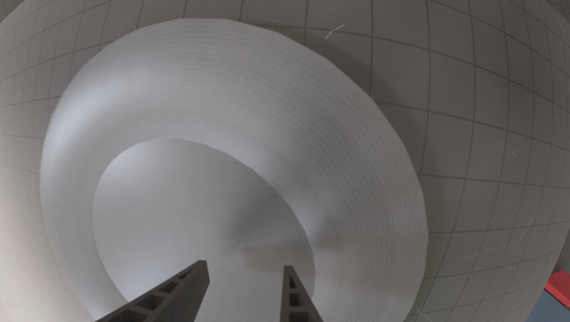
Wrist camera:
Question: Give me the depth of point 366,251.
Answer: Around 9.6 cm

Question: Depth difference? the plate at pixel 230,178 vs. point 249,35.
Answer: Around 2.2 cm

Question: the depth at point 119,283?
Answer: Around 12.1 cm

Question: Kindly provide the distance between point 431,76 and the plate at pixel 230,178.
Answer: Around 10.7 cm

Question: What's the distance from my viewpoint to point 466,246?
Answer: Around 10.4 cm

Question: Checking: how far is point 142,208 from my camera right now?
Answer: Around 10.8 cm

Question: For this image, determine the depth of point 431,76.
Answer: Around 9.3 cm

